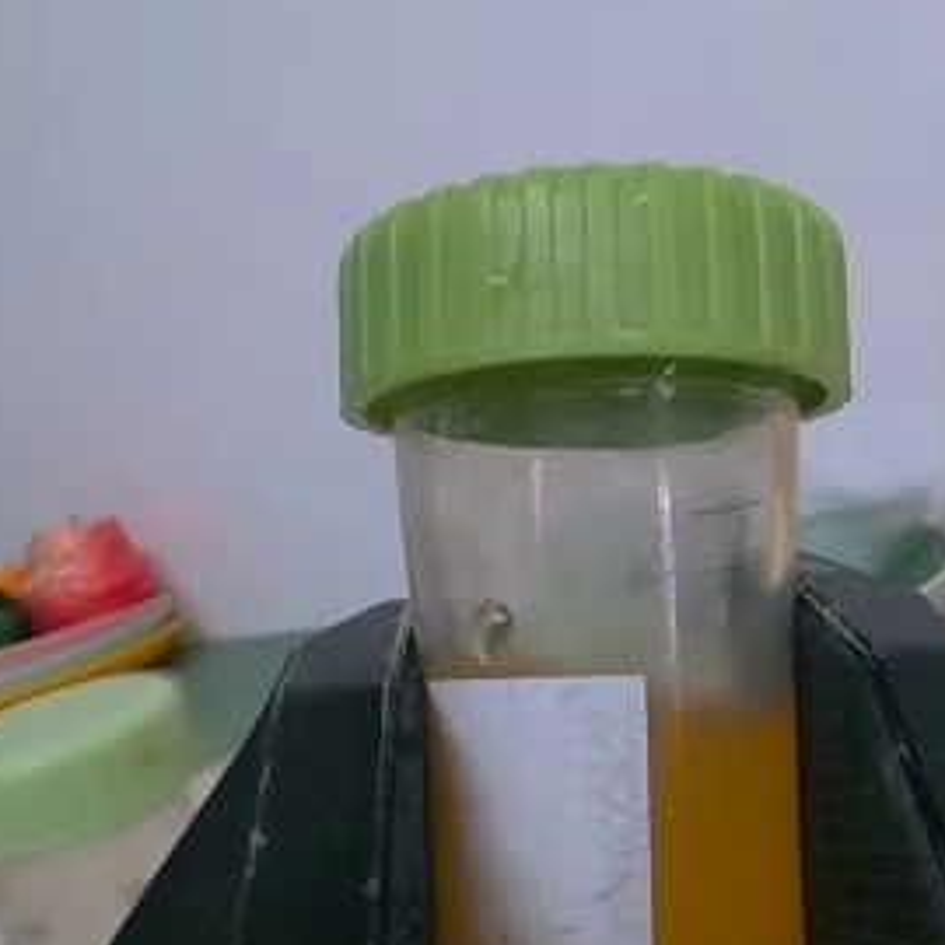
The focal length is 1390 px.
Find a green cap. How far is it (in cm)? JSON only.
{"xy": [607, 260], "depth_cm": 7.8}
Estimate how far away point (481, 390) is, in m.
0.083
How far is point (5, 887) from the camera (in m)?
0.163
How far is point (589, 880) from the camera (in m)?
0.081
